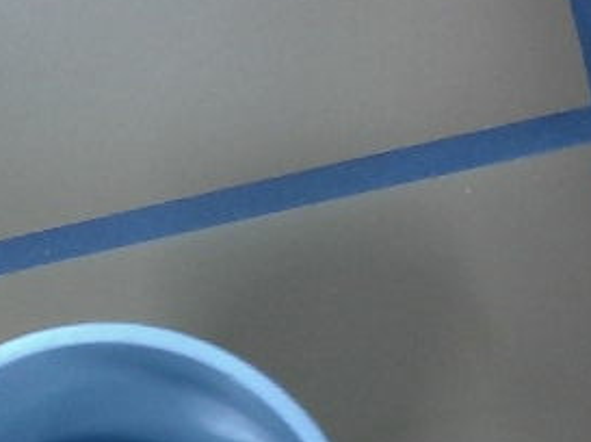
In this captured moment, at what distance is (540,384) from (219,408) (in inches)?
3.80

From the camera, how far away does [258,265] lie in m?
0.27

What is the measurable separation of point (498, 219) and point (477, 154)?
1.8 centimetres

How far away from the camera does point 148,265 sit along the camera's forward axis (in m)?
0.28

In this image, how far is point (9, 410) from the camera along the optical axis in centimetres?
17.9

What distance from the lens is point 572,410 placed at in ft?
0.84

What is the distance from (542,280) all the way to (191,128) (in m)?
0.10

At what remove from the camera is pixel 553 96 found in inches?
10.69

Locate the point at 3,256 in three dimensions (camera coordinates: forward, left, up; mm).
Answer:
(283, 82, -10)

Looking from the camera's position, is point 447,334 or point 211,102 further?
point 211,102

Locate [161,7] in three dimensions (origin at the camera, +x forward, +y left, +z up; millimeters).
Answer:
(290, 38, 59)

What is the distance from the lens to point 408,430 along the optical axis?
10.21 inches

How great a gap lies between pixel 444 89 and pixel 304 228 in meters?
0.05

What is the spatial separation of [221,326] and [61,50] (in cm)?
9.1

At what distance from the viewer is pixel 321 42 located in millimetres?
283

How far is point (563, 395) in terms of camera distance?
256mm

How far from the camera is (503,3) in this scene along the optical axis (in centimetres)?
27.8

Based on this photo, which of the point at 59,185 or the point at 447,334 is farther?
the point at 59,185

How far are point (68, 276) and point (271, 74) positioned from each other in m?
0.08

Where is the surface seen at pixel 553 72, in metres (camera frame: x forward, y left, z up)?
(0.273, -0.068, 0.039)
